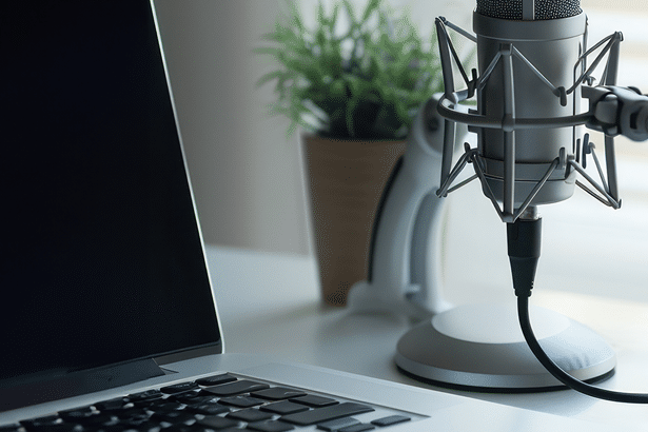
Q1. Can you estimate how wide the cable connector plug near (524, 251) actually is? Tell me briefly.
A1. The cable connector plug near (524, 251): about 1.7 centimeters.

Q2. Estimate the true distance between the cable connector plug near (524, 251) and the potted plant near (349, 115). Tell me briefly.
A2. They're about 21.6 centimeters apart.

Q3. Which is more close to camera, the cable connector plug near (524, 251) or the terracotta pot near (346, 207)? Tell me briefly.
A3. The cable connector plug.

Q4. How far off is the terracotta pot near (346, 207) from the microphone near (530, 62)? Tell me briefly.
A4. Somewhere around 25.4 centimeters.

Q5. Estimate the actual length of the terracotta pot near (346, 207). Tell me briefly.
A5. I'd guess 10.8 centimeters.

